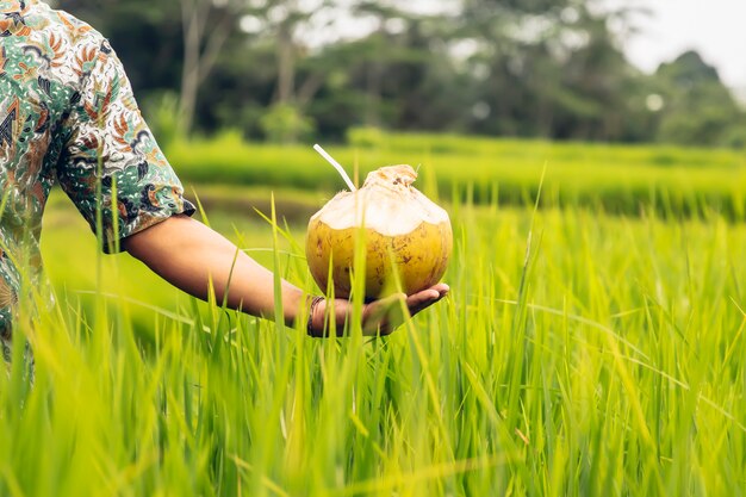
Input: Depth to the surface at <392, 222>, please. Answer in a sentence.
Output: Seen from the camera, the surface at <392, 222> lies at a depth of 1.73 meters.
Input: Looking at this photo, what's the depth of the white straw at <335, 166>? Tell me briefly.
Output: The white straw at <335, 166> sits 1.81 meters from the camera.
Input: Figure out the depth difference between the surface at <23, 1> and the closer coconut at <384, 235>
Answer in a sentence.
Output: The depth of the surface at <23, 1> minus the depth of the coconut at <384, 235> comes out to 0.32 meters.
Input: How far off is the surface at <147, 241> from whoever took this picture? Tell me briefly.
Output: The camera depth at the surface at <147, 241> is 2.02 meters.
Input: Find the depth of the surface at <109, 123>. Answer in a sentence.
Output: The z-distance from the camera to the surface at <109, 123> is 2.02 meters.
